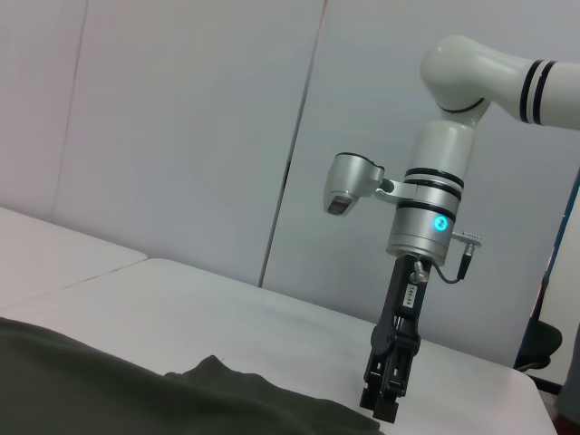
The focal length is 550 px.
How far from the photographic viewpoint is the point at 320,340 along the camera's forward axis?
0.691m

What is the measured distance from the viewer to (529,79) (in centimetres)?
48.6

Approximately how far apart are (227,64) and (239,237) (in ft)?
0.850

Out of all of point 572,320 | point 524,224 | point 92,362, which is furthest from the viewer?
point 572,320

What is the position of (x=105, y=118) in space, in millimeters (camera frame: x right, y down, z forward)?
(-281, -162, 876)

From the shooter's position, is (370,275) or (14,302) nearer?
(14,302)

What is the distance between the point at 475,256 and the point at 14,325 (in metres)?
0.575

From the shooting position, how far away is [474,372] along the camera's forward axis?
27.75 inches

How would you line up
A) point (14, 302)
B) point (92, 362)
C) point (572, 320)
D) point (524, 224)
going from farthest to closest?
1. point (572, 320)
2. point (524, 224)
3. point (14, 302)
4. point (92, 362)

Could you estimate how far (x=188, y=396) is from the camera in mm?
449

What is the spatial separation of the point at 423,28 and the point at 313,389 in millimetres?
490

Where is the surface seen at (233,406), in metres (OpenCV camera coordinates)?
(-0.040, 0.148, 0.443)

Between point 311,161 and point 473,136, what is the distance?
297 millimetres

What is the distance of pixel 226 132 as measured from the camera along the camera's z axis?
0.831 metres

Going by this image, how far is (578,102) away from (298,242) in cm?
44.6

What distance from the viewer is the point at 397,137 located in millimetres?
772

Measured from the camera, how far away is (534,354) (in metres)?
1.802

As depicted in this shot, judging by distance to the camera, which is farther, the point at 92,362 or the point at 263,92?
the point at 263,92

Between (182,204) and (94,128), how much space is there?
0.187m

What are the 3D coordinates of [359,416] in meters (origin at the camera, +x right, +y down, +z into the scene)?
(0.067, 0.174, 0.494)

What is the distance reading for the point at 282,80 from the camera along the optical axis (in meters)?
0.798

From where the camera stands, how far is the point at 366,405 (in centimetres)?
50.3
